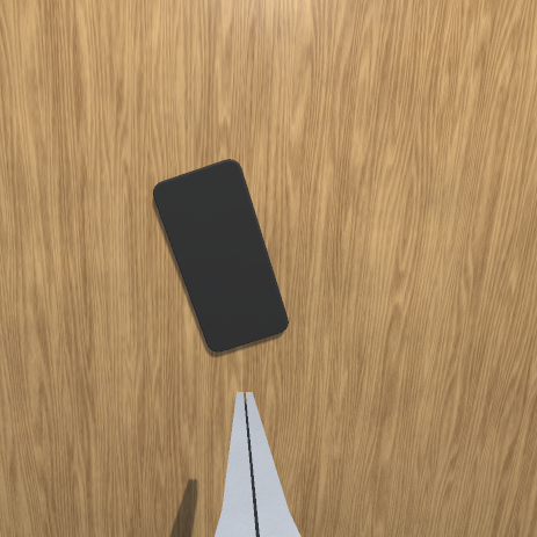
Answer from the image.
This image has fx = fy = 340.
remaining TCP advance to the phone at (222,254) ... 11.9 centimetres.
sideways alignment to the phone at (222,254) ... 1.2 centimetres left.
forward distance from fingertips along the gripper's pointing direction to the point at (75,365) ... 12.1 centimetres.
